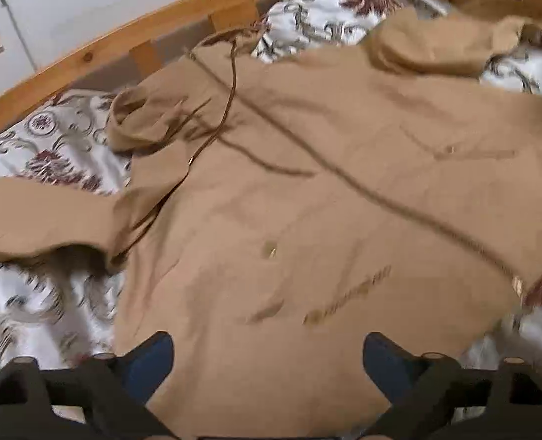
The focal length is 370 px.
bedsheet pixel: [16, 316]
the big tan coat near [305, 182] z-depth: 42.3 centimeters
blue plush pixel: Blue plush not visible
